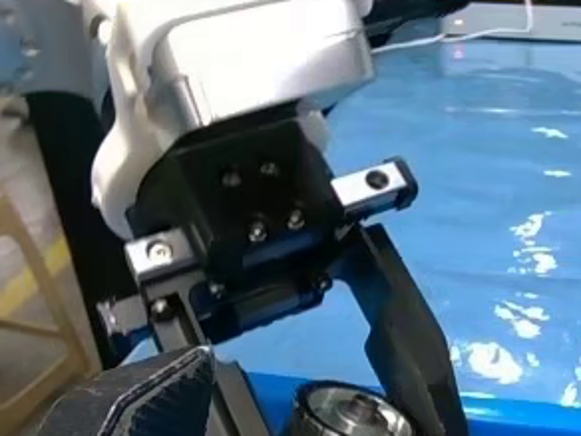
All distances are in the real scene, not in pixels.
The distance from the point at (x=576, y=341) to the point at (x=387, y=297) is 8.4 inches.
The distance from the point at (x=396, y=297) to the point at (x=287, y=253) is 1.2 inches.
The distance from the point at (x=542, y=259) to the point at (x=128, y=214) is 12.1 inches.
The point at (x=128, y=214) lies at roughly 8.5 inches from the camera.
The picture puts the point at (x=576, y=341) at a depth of 14.9 inches.
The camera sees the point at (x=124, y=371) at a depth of 3.6 inches.
